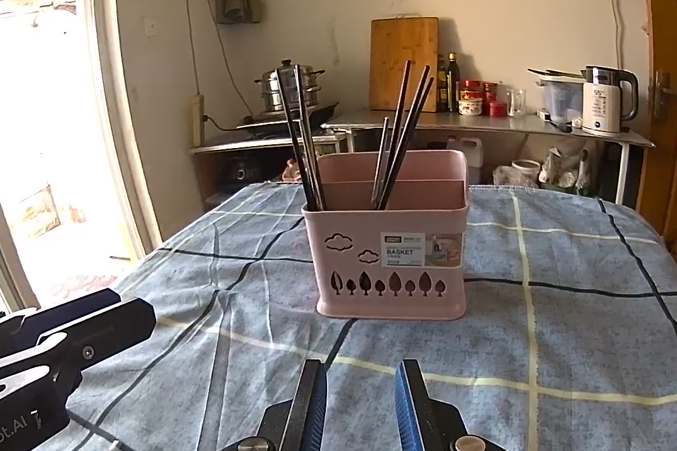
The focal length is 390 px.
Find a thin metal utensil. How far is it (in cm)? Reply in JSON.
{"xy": [305, 117], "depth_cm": 33.9}
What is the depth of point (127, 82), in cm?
118.3
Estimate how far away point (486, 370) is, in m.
0.296
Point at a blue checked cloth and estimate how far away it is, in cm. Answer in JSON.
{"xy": [583, 351], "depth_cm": 29.4}
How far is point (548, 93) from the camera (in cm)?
127.0
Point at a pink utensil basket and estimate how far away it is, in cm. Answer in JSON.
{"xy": [397, 262], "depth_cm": 34.9}
